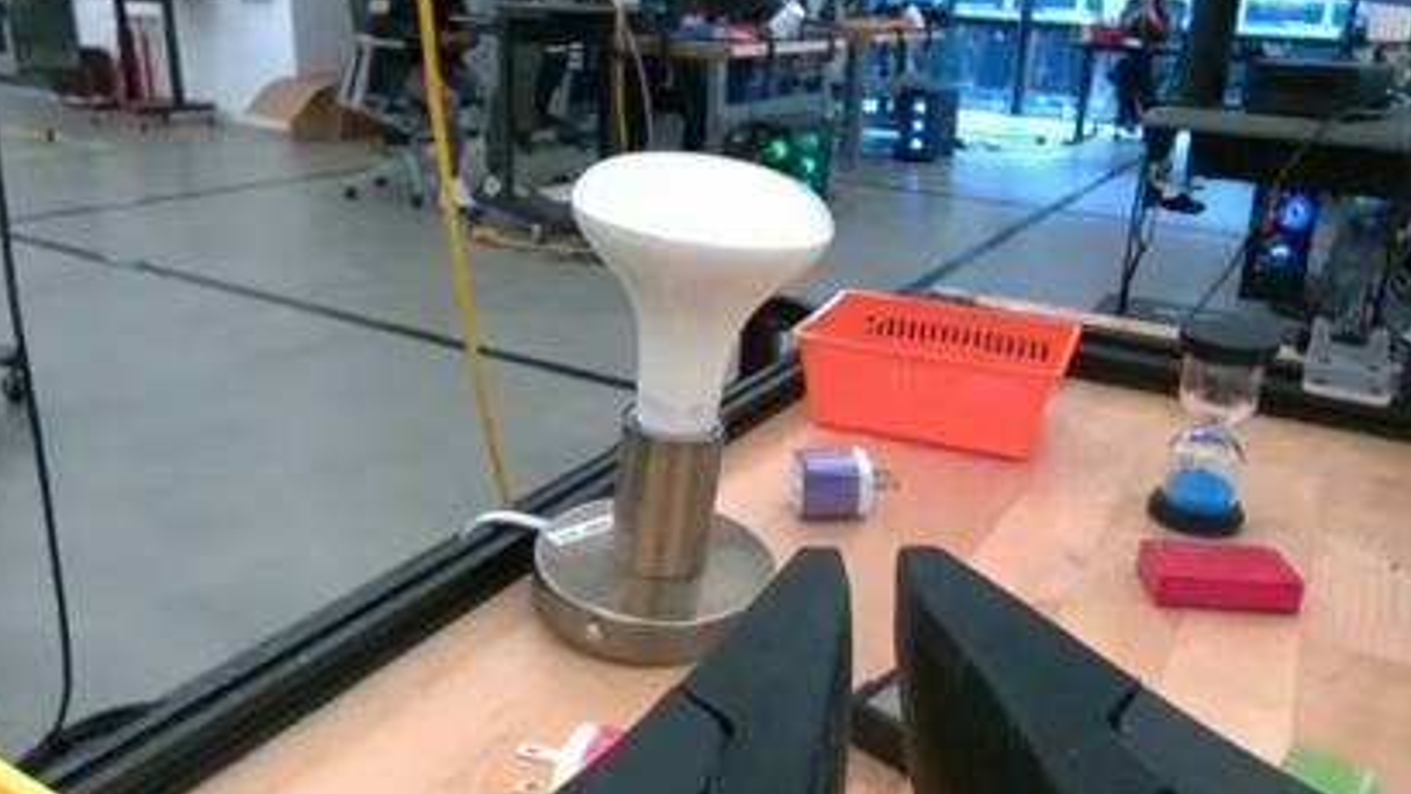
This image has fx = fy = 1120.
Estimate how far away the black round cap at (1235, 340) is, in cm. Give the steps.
Real size: about 4.6 cm
Endpoints: (1181, 340), (1281, 340)
Size in pixels = 1281 - 1181 = 100 px
Distance = focal length * real size / size in pixels = 1120 * 4.6 / 100 = 51.5 cm
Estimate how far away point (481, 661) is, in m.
0.418
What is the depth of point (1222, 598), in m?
0.476
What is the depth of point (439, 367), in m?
2.973
